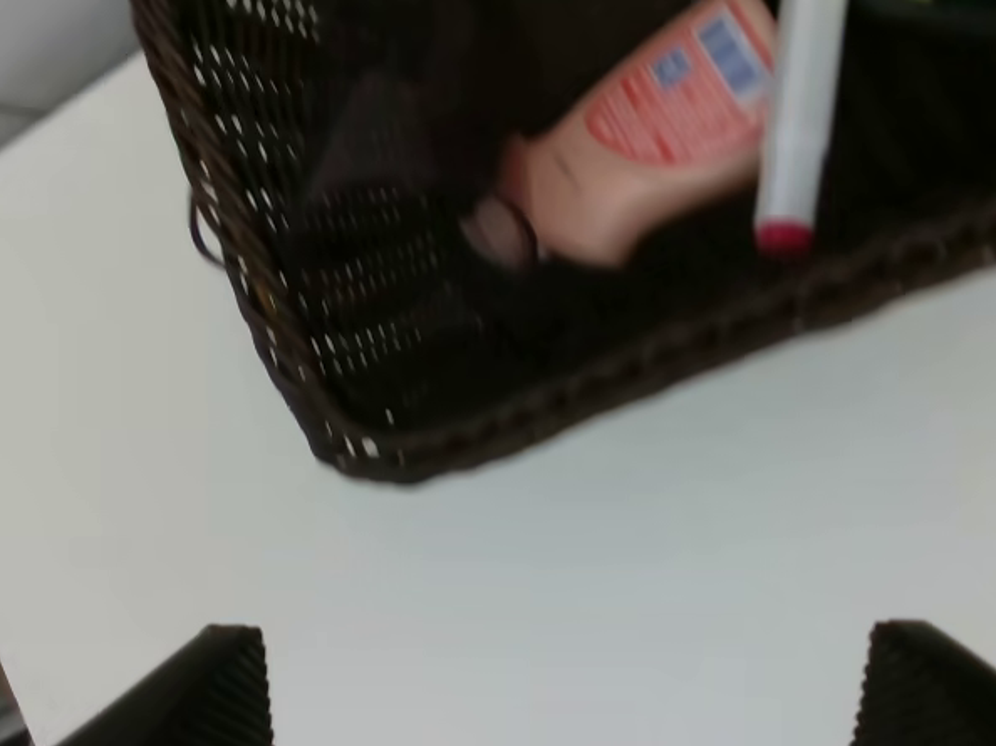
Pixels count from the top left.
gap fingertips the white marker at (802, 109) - 18.6 centimetres
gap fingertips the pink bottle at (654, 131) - 20.5 centimetres
